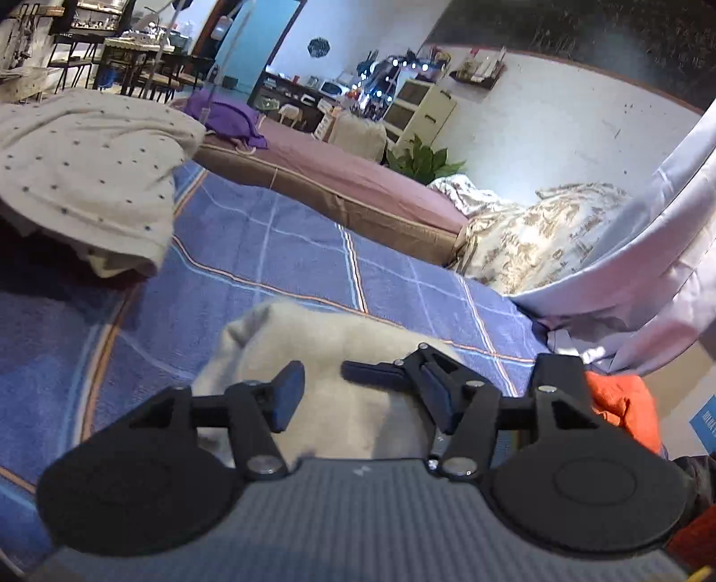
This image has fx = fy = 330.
| the blue plaid bedspread located at (268,250) z-depth (centimeters) | 46.6 |
| farther of the orange cloth located at (622,403) and point (132,331) | orange cloth located at (622,403) |
| point (284,219) distance from lens (centimeters) | 55.1 |
| more distant of point (529,127) / point (204,318) | point (529,127) |
| the orange cloth located at (622,403) / the blue plaid bedspread located at (268,250) distance (centimeters) | 63.7 |
| depth difference (point (473,189) farther than point (304,172)) (centimeters) | 89.1 |
